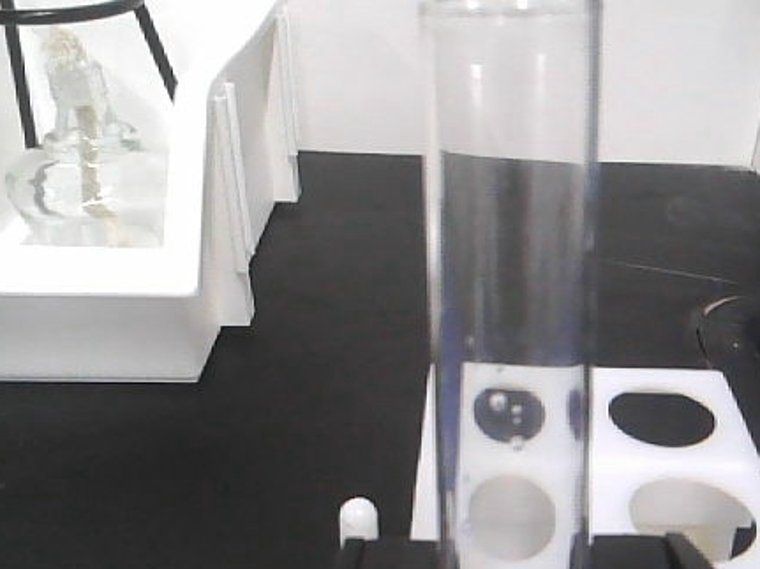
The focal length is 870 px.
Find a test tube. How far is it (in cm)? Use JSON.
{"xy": [510, 51], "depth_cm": 8.5}
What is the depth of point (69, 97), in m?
0.380
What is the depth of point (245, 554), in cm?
28.1
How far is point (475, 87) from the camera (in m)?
0.086
